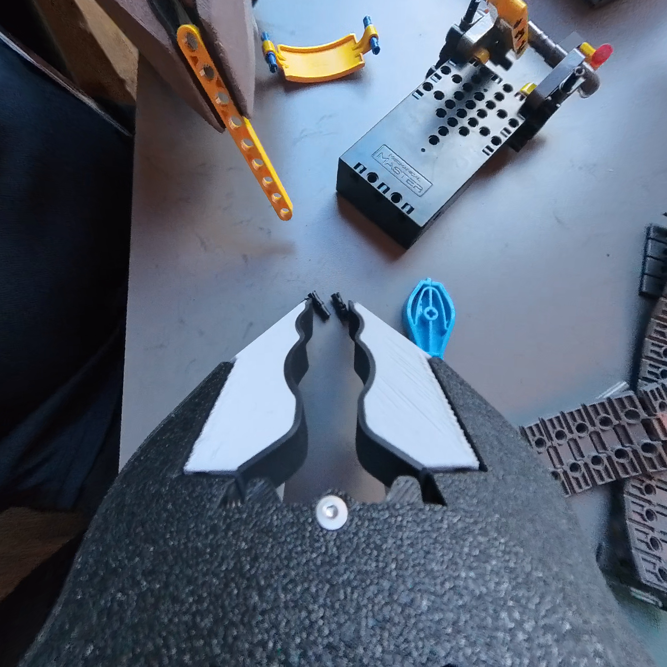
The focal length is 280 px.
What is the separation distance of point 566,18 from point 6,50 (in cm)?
37.0

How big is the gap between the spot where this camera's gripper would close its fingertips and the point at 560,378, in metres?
0.13

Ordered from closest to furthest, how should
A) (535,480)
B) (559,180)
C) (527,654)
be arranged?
(527,654)
(535,480)
(559,180)

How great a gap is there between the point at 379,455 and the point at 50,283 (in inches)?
8.34

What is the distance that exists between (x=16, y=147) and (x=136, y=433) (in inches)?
6.86

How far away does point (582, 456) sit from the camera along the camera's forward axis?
139mm

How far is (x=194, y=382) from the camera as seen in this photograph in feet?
0.48

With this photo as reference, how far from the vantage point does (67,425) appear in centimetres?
19.9

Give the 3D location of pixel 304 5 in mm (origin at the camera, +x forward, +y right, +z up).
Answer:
(191, -20, 225)

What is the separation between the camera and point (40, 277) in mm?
162

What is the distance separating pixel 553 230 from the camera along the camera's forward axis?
0.559 ft

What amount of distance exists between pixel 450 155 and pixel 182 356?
176 millimetres

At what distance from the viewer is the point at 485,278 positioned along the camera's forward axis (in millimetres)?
163

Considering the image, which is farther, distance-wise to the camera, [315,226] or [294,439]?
[315,226]

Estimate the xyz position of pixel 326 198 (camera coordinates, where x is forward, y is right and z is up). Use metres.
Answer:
(0.167, -0.004, 0.081)

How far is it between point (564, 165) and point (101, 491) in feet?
1.29

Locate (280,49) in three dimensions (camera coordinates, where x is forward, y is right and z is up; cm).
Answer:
(17.7, -3.4, 18.0)

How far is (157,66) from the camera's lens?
4.10 inches

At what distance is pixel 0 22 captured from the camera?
276 mm

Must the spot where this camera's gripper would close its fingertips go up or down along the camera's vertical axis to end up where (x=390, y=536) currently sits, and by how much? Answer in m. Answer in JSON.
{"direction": "down", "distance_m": 0.049}

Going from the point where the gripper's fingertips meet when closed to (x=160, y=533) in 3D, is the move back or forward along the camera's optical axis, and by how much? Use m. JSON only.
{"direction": "back", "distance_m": 0.101}

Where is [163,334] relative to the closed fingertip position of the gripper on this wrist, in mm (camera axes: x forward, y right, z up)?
(-4, -90, -14)

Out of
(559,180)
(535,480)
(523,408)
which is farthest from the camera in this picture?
(559,180)

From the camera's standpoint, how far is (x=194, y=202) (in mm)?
163

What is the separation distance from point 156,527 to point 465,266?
174mm

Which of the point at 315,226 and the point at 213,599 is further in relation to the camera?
the point at 315,226

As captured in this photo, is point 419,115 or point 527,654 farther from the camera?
point 419,115
